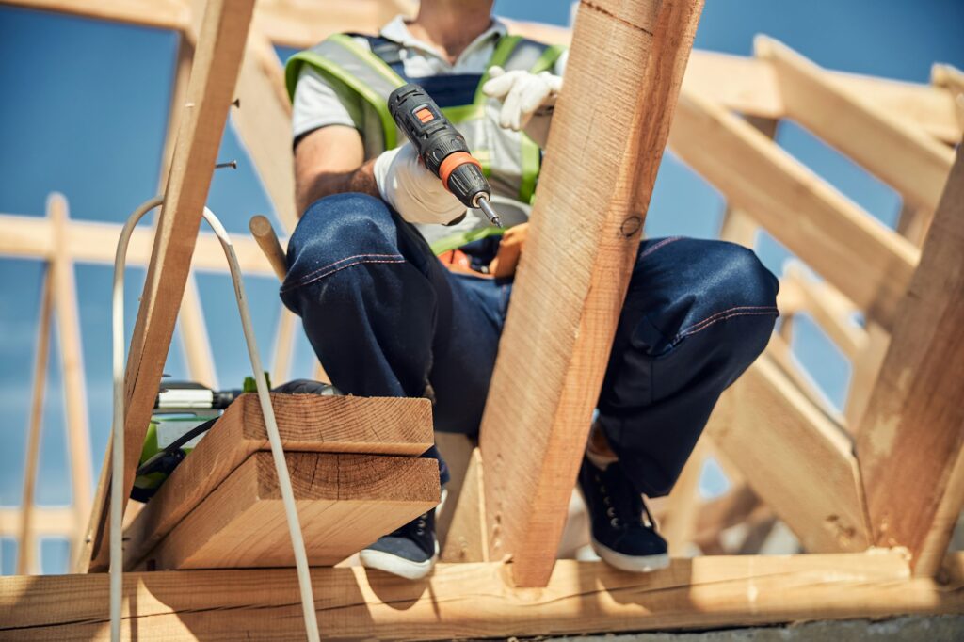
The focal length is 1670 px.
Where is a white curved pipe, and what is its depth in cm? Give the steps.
Location: (274, 431)
Edge pixels: (208, 211), (316, 639)
Apparent span = sqrt((316 - 208)^2 + (639 - 211)^2) = 441 px
True span ≈ 50.9 cm
Distance = focal length * true span / apparent span = 1670 * 50.9 / 441 = 192.8 cm
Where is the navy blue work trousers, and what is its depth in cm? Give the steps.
Location: (466, 313)
Edge pixels: (281, 290), (747, 363)
Apparent span = sqrt((747 - 281)^2 + (363 - 290)^2) = 472 px
True span ≈ 64.9 cm
Distance = focal length * true span / apparent span = 1670 * 64.9 / 472 = 229.6 cm
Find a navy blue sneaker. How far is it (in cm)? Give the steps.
Location: (620, 521)
Edge pixels: (586, 457), (648, 570)
Apparent span = sqrt((648 - 586)^2 + (570 - 457)^2) = 129 px
True span ≈ 18.9 cm
Distance = focal length * true span / apparent span = 1670 * 18.9 / 129 = 244.7 cm
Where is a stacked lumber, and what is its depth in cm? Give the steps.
Location: (324, 480)
Edge pixels: (127, 535), (431, 440)
Apparent span = sqrt((431 - 127)^2 + (535 - 440)^2) = 318 px
True span ≈ 37.6 cm
Distance = focal length * true span / apparent span = 1670 * 37.6 / 318 = 197.5 cm
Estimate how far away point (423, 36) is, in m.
2.71
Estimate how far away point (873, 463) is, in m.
2.67
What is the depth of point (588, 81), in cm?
221.5
